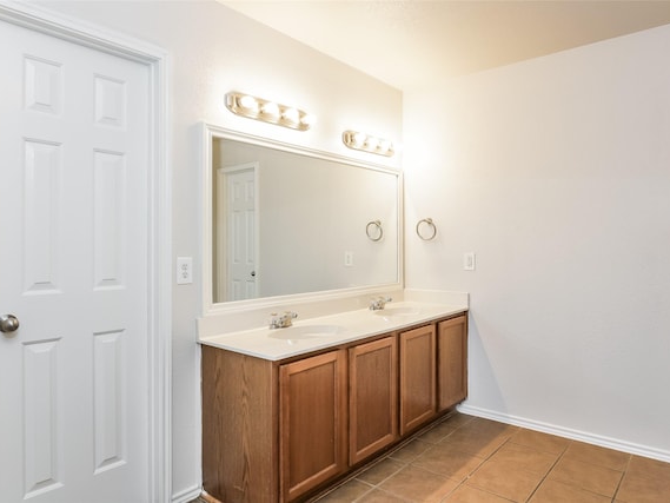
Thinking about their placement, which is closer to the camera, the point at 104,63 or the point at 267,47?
the point at 104,63

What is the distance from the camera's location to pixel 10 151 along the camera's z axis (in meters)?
1.68

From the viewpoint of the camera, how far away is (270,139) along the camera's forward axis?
97.6 inches

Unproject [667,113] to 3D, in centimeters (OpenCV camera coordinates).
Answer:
(179, -74, 243)

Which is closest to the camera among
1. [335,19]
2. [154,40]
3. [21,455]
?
[21,455]

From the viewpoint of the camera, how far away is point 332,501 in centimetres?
214

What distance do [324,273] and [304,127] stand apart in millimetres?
882

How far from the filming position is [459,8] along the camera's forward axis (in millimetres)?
2267

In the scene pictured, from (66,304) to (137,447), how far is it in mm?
705

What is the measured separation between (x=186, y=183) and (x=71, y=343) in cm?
82

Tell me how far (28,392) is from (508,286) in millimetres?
2622

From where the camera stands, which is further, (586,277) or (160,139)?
(586,277)

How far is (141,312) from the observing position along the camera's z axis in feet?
6.72

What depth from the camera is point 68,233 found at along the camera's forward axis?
1824mm

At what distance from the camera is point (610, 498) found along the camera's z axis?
2.11 m

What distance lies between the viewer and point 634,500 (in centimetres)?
209

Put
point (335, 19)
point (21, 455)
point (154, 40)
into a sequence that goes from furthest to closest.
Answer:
point (335, 19)
point (154, 40)
point (21, 455)

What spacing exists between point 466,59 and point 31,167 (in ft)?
8.00

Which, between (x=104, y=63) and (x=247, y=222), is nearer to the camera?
(x=104, y=63)

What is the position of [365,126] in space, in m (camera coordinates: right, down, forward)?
(0.21, -0.86, 3.17)

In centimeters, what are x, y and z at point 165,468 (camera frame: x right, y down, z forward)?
(-75, 96, 205)

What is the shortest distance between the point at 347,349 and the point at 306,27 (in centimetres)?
173

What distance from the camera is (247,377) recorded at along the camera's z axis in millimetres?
1958
